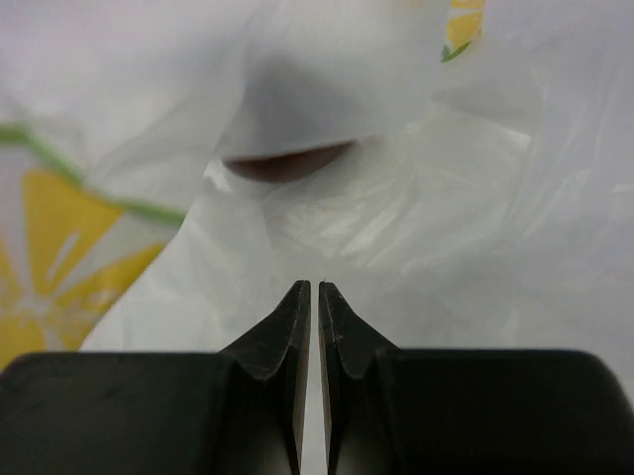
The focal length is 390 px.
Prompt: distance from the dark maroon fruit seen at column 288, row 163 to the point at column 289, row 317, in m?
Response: 0.147 meters

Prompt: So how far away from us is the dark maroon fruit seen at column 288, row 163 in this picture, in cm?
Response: 23.7 centimeters

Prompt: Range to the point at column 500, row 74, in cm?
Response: 22.2 centimeters

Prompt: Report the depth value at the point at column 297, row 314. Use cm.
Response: 10.9 centimeters

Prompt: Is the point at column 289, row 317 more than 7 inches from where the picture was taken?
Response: no

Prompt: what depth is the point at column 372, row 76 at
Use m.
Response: 0.230 meters

